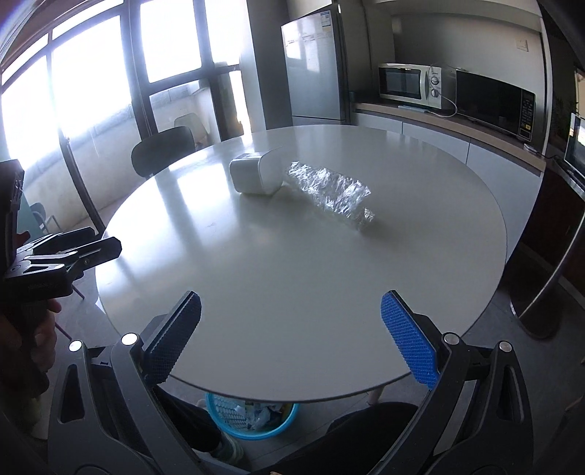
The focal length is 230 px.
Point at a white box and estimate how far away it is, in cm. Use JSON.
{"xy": [256, 175], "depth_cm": 29.2}
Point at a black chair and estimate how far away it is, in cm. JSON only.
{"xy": [163, 150], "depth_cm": 128.4}
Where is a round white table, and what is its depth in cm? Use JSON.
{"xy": [293, 274], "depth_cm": 19.6}
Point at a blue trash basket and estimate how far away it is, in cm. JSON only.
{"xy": [251, 417], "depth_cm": 49.2}
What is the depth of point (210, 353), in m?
0.139
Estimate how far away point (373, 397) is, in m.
0.511
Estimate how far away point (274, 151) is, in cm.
30.0
